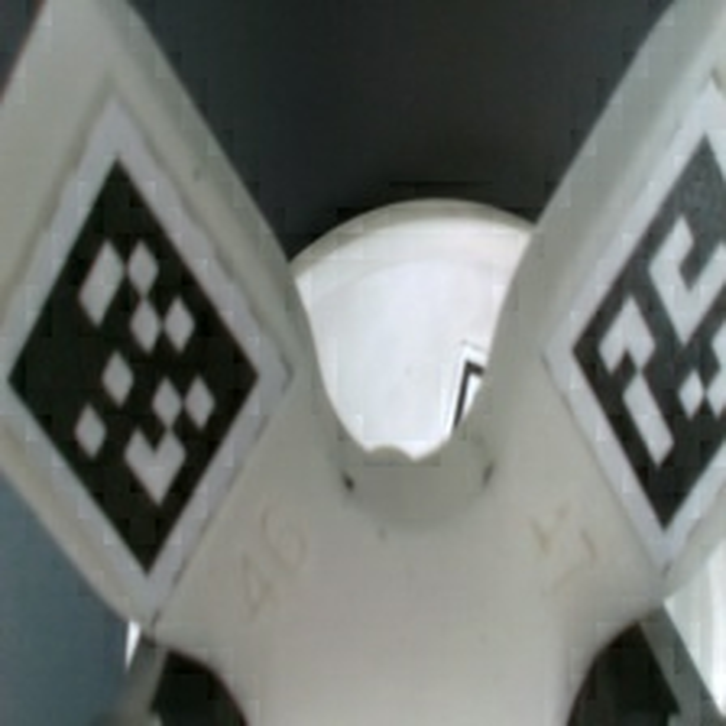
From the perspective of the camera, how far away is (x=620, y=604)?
2.71 inches

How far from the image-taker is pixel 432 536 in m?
0.066

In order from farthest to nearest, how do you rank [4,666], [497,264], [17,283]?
1. [4,666]
2. [497,264]
3. [17,283]

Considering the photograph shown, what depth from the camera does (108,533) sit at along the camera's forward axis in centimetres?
6.3

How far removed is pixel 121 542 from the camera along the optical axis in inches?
2.50

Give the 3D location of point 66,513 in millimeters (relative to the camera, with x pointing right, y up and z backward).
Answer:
(-36, -11, -62)

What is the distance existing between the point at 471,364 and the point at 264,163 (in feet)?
0.234

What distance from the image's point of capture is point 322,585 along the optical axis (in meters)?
0.067

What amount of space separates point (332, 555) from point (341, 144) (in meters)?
0.098

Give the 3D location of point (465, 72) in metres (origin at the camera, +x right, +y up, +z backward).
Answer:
(0.028, 0.047, -0.150)

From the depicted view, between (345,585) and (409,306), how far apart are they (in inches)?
3.60

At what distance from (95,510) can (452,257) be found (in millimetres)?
108

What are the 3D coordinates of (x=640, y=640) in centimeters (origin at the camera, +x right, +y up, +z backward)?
(3.9, -2.3, -7.3)

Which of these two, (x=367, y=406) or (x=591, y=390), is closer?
(x=591, y=390)

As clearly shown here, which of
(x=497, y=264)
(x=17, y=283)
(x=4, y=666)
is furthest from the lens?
(x=4, y=666)

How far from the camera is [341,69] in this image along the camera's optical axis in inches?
5.78

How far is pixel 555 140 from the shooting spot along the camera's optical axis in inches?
6.12

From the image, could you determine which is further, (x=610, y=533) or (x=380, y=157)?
(x=380, y=157)

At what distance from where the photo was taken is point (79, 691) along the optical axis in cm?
17.9

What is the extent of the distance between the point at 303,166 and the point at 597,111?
8.9 centimetres

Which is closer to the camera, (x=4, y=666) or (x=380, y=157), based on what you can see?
(x=380, y=157)

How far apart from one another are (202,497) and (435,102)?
0.109 meters

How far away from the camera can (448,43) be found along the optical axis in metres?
0.148
